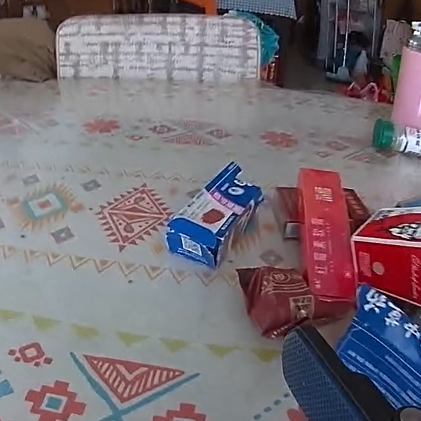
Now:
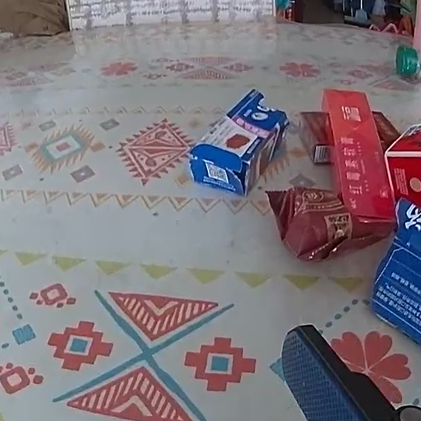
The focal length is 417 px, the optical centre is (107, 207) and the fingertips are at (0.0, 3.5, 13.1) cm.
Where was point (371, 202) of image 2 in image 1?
[335, 281]
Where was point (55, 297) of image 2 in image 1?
[33, 355]
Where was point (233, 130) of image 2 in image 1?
[209, 205]
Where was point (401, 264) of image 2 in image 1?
[358, 342]
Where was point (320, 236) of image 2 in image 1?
[283, 316]
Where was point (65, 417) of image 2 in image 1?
out of view
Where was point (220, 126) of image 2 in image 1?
[198, 200]
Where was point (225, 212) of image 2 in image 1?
[196, 284]
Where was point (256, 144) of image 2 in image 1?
[231, 220]
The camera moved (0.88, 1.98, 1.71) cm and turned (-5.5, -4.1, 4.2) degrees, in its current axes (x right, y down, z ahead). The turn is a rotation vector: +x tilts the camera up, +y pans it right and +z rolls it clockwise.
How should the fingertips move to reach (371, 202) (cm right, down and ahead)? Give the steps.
Match in image 1: (335, 281)
Lens distortion: too large to triangulate
Depth by eye ≈ 23.9 cm
Right of the camera ≈ 17.7 cm
Down from the camera ≈ -0.3 cm
From the fingertips = (right, down, depth) - fingertips = (17.7, -0.3, 23.9) - (0.0, 3.5, 13.1) = (17.7, -3.8, 10.8) cm
Between the fingers? no
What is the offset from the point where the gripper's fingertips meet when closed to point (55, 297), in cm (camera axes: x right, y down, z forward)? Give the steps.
Match in image 1: (33, 355)
Lens distortion: too large to triangulate
Depth by eye ≈ 25.9 cm
Right of the camera = (x - centre x) * depth / focal length = (55 - 107) * 25.9 / 417 = -3.2 cm
Down from the camera = (y - centre y) * depth / focal length = (297 - 207) * 25.9 / 417 = 5.6 cm
From the fingertips = (right, down, depth) - fingertips = (-3.2, 5.6, 25.9) - (0.0, 3.5, 13.1) = (-3.2, 2.1, 12.8) cm
Between the fingers? no
